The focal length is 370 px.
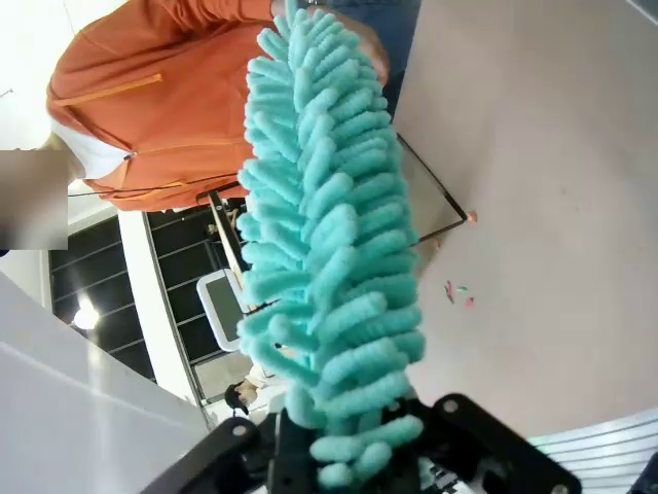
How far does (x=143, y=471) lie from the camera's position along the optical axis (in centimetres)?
262.3

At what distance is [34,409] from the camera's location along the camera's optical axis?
1.578 metres

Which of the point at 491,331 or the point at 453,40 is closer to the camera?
the point at 453,40

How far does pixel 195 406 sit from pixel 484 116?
633.7cm

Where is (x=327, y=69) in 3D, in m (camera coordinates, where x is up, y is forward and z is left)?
(0.070, 0.128, 0.001)

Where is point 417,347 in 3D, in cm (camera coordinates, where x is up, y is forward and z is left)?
(-2.8, 10.8, -2.7)

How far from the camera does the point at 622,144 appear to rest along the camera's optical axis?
0.872 ft

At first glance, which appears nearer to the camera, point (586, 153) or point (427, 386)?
point (586, 153)

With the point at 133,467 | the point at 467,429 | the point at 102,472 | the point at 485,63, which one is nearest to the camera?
the point at 467,429

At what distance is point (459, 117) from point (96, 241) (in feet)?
24.855

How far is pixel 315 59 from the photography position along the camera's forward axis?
128mm

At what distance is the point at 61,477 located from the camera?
149.7 cm

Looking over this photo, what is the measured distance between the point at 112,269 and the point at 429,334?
22.850 ft

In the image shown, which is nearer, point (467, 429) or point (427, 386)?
point (467, 429)

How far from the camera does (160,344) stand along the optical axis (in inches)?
229.90

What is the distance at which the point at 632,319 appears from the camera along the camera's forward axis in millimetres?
311

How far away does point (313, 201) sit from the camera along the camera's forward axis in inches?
4.44

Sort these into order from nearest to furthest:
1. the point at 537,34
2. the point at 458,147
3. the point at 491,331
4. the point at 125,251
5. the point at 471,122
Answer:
the point at 537,34 < the point at 471,122 < the point at 458,147 < the point at 491,331 < the point at 125,251

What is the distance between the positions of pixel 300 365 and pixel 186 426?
17.824ft

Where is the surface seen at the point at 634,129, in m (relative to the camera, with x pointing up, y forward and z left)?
(0.117, 0.245, -0.285)

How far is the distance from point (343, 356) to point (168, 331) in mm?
6641

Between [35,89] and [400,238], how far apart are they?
469.1 centimetres

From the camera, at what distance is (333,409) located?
0.096 m
